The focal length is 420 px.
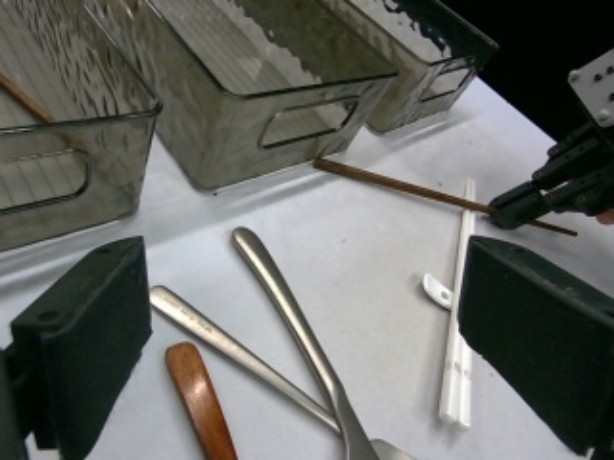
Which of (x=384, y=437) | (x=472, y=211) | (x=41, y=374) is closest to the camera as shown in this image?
(x=41, y=374)

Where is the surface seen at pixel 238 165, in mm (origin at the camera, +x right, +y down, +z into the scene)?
(-43, -41, 262)

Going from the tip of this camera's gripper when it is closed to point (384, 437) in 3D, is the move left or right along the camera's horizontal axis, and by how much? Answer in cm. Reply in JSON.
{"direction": "right", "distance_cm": 3.9}

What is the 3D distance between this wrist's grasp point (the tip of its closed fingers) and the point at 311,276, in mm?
147

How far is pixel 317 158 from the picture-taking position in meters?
0.33

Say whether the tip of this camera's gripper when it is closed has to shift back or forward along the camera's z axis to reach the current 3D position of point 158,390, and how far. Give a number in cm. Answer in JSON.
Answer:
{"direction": "forward", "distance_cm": 6.9}

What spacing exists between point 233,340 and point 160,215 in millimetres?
87

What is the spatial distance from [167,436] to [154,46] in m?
0.21

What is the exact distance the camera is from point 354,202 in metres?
0.32

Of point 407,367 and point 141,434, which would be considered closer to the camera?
point 141,434

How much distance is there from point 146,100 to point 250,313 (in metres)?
0.12

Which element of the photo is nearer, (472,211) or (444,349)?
(444,349)

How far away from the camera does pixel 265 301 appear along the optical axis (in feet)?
0.77

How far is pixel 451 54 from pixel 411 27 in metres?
0.06

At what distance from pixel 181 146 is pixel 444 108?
0.31 m

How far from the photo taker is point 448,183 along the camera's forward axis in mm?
388

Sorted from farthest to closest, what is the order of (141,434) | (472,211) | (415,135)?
(415,135) → (472,211) → (141,434)

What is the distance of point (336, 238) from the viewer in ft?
0.95

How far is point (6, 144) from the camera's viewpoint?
14.3cm

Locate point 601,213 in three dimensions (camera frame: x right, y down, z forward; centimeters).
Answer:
(21.7, -1.2, 32.6)

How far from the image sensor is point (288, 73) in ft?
1.24

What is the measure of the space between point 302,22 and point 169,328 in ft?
0.91

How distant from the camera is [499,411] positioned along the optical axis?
0.26 m

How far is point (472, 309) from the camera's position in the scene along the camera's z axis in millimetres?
97

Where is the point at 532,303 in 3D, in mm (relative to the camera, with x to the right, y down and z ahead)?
(42, 14, 81)

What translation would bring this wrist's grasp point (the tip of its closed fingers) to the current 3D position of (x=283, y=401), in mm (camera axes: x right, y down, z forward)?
(-12, 77, 90)

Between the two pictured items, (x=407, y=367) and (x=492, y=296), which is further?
(x=407, y=367)
